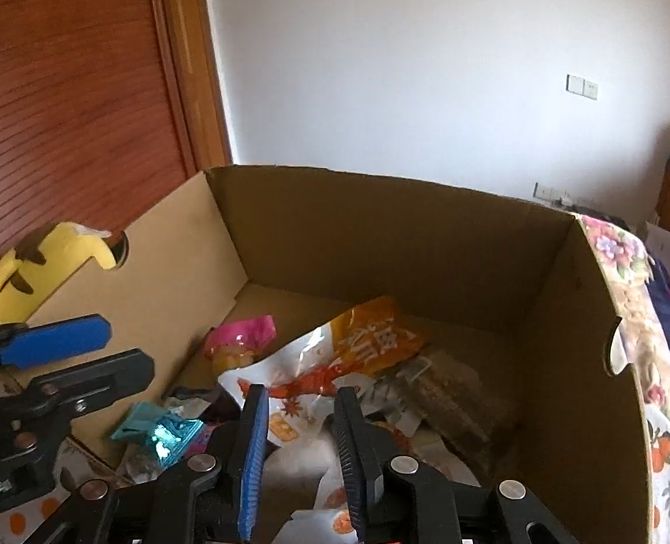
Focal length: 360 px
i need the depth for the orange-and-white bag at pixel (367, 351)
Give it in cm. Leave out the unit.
25.2
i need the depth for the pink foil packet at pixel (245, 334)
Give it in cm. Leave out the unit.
25.9
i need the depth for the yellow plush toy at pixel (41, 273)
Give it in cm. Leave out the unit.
45.0
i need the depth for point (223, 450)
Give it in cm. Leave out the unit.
7.9
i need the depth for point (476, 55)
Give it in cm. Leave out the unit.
136.6
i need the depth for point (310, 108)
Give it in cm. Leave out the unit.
181.4
